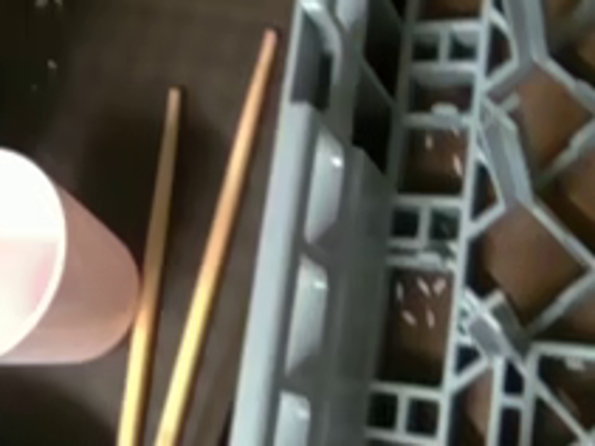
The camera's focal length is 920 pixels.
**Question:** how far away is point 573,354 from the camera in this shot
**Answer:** From where the picture was taken, point 573,354 is about 31.2cm away.

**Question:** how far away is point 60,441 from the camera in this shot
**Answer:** From where the picture was taken, point 60,441 is about 36.6cm away.

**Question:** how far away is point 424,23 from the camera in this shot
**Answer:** From where the picture was taken, point 424,23 is about 36.2cm away.

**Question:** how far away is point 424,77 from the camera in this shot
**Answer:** From where the picture was taken, point 424,77 is about 35.3cm away.

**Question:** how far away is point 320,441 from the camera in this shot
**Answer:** From where the picture was taken, point 320,441 is about 28.6cm away.

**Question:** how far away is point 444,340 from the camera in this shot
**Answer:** From where the picture was taken, point 444,340 is about 33.1cm away.

